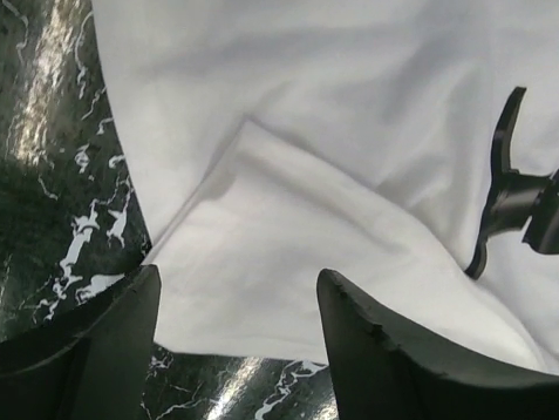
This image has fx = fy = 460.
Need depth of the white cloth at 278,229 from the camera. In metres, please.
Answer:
0.238 metres.
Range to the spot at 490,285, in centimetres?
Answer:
28.7 centimetres.
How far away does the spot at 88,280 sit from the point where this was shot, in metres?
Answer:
0.237 metres.
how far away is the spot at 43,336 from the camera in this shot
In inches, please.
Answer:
3.3 inches.
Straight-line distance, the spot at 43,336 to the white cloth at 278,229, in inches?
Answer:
6.3 inches.
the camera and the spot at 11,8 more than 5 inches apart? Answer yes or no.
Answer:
Yes.
